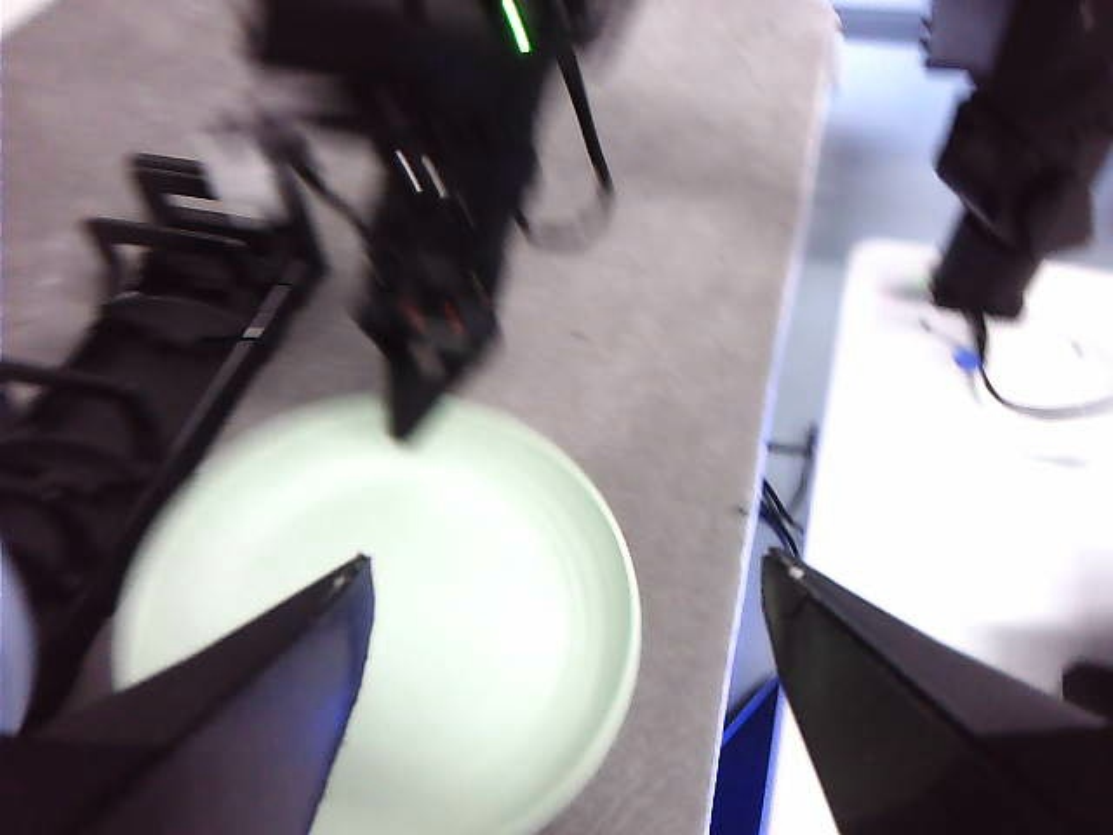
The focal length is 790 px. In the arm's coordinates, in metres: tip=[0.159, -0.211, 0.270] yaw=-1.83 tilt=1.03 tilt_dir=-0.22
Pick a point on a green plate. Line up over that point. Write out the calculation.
Green plate: pixel (472, 609)
Spot straight below the gripper: below the picture
Error right in the picture: about -0.061 m
Error up in the picture: about 0.100 m
Picture right, in the arm's axes = (cos(yaw), sin(yaw)) = (cos(-1.83), sin(-1.83)) = (-0.256, -0.967)
Picture up, in the arm's axes = (-sin(yaw), cos(yaw)) = (0.967, -0.256)
Move = error right * picture right + error up * picture up = -0.061 * (-0.256, -0.967) + 0.100 * (0.967, -0.256) = (0.112, 0.033) m
Target = tip + move = (0.159, -0.211) + (0.112, 0.033) = (0.271, -0.178) m
Length of the move = sqrt(0.112^2 + 0.033^2) = 0.117 m
Already lined up (within 0.02 m)? 0.117 >= 0.02, so no
